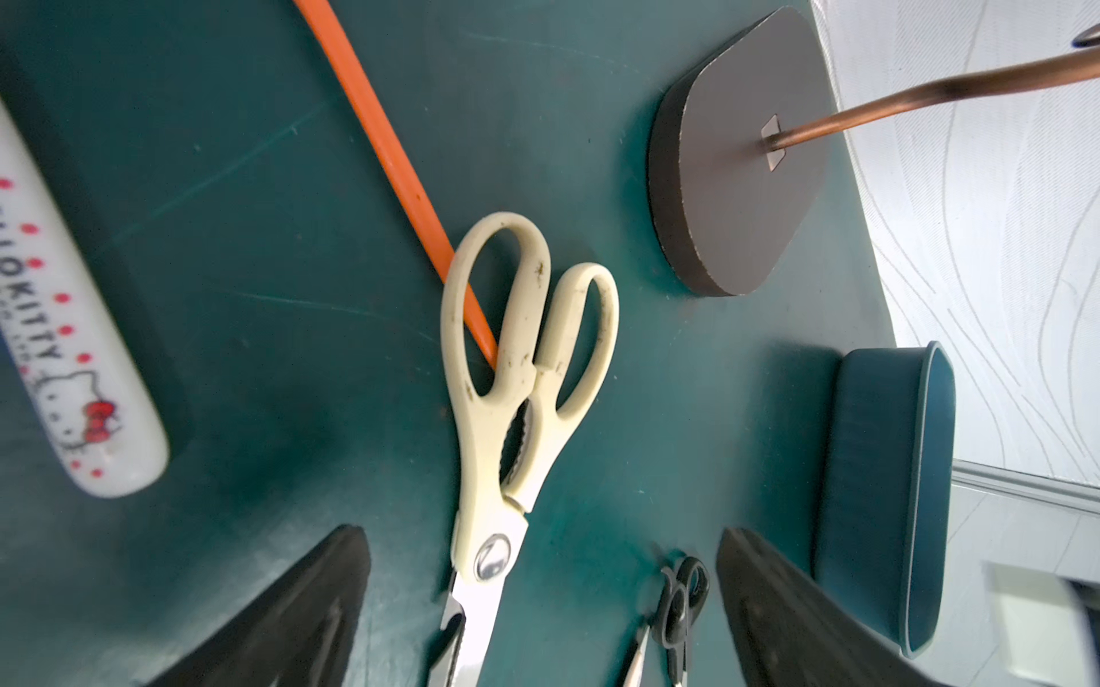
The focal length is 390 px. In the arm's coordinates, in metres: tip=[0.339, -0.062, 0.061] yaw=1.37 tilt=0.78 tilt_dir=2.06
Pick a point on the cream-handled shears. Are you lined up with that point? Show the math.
Cream-handled shears: pixel (477, 441)
Going straight down, the gripper lands at: (471, 497)
Error right in the image ≈ 0.001 m
Error up in the image ≈ 0.017 m
Image right, in the arm's axes = (cos(yaw), sin(yaw)) = (cos(1.37), sin(1.37)) = (0.199, 0.980)
Image up, in the arm's axes = (-sin(yaw), cos(yaw)) = (-0.980, 0.199)
Move = error right × image right + error up × image up = 0.001 × (0.199, 0.980) + 0.017 × (-0.980, 0.199) = (-0.016, 0.004) m
New position = tip + move = (0.339, -0.062) + (-0.016, 0.004) = (0.323, -0.058) m
Distance to move = √((-0.016)² + 0.004²) = 0.016 m
Lined up (within 0.02 m)? 0.016 < 0.02, so yes
